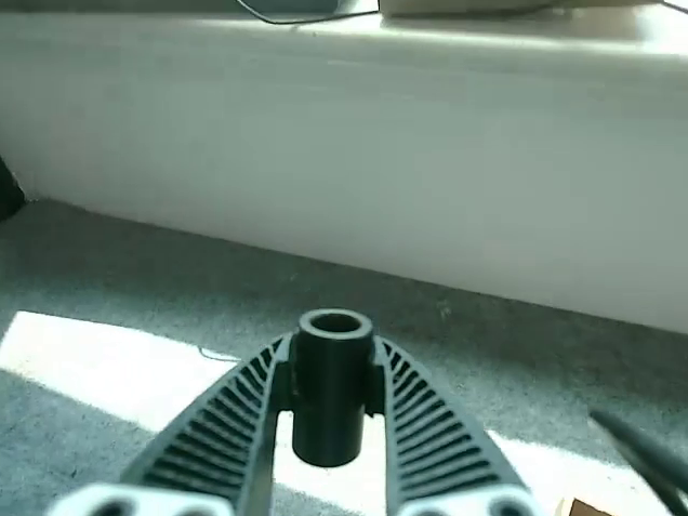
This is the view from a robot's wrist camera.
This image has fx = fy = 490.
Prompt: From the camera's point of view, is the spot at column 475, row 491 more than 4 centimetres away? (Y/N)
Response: Y

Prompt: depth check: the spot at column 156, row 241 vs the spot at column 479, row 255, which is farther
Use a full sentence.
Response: Between the spot at column 156, row 241 and the spot at column 479, row 255, the one lying at greater depth is the spot at column 156, row 241.

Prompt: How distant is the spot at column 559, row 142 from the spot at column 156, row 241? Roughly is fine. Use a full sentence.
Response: Between the spot at column 156, row 241 and the spot at column 559, row 142, the distance is 49 centimetres.

